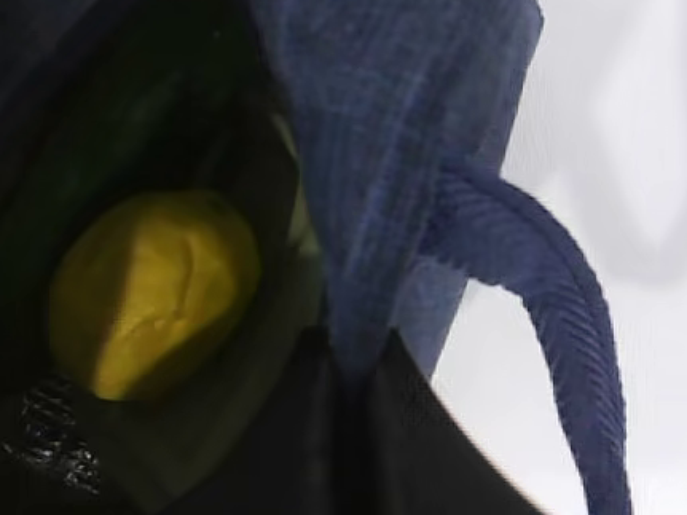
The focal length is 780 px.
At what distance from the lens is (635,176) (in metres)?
0.288

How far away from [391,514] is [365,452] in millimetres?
25

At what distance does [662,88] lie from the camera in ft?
0.936

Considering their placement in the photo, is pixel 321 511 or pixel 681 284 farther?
pixel 681 284

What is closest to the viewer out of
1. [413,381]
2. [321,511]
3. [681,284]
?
[321,511]

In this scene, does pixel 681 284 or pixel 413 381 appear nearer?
pixel 413 381

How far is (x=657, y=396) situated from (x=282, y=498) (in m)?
0.247

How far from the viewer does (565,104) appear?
0.956ft

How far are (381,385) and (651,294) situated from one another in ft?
0.717

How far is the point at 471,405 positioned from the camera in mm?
300

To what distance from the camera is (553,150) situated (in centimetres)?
29.2

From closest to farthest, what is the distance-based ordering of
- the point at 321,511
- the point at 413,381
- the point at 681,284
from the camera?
1. the point at 321,511
2. the point at 413,381
3. the point at 681,284

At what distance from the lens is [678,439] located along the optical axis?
11.38 inches

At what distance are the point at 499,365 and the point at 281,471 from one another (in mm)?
227

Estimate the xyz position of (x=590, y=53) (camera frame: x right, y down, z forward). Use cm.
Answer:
(9.2, -7.6, 28.9)

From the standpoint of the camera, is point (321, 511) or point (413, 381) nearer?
point (321, 511)

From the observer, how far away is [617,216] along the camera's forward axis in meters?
0.289

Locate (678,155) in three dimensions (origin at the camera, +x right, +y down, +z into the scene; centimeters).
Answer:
(12.3, -3.7, 28.5)

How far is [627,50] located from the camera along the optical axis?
28.7cm

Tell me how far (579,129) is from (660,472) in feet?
0.424

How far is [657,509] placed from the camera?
291 mm

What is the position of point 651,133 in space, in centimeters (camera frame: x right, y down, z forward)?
(11.4, -4.6, 28.7)
